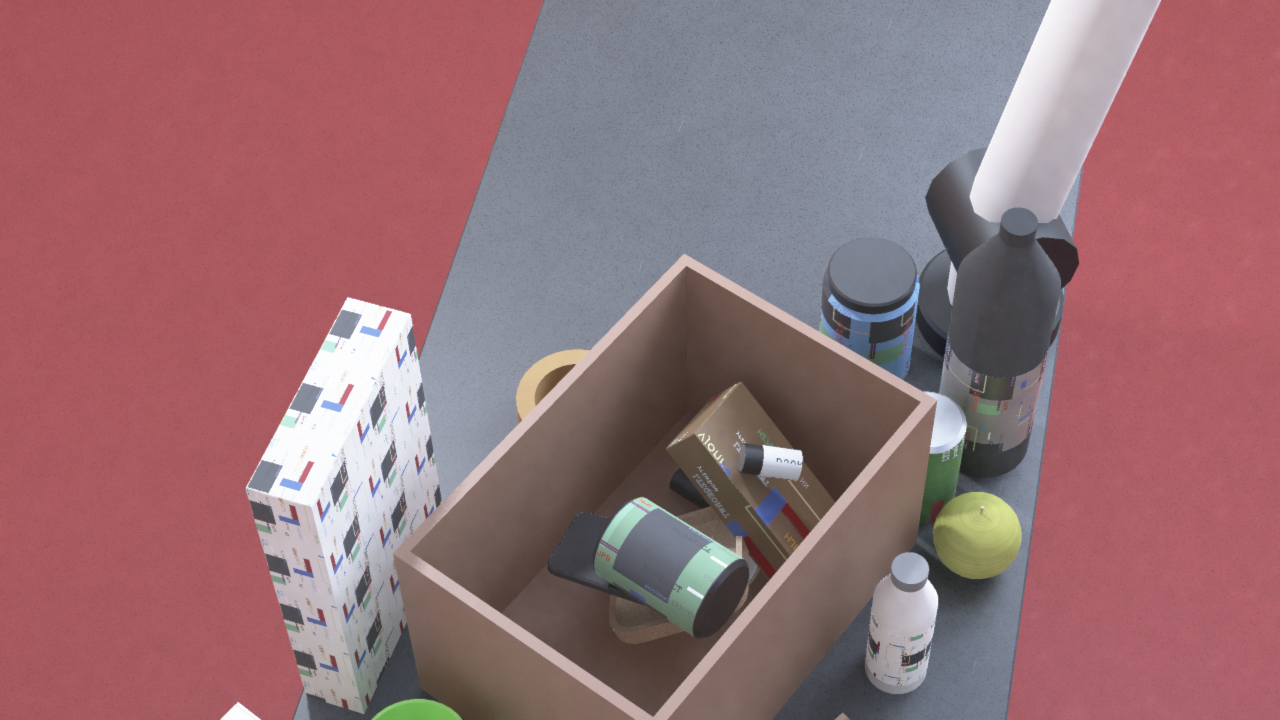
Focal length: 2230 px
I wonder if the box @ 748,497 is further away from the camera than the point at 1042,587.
no

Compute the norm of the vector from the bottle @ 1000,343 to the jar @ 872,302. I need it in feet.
It comes to 0.5 feet.

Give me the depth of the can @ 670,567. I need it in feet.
5.8 feet, roughly.

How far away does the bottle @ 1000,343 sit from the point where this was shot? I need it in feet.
Somewhere near 6.2 feet.

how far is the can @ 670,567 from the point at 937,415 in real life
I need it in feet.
Somewhere around 1.0 feet.

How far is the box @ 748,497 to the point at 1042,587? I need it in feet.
Close to 4.0 feet.

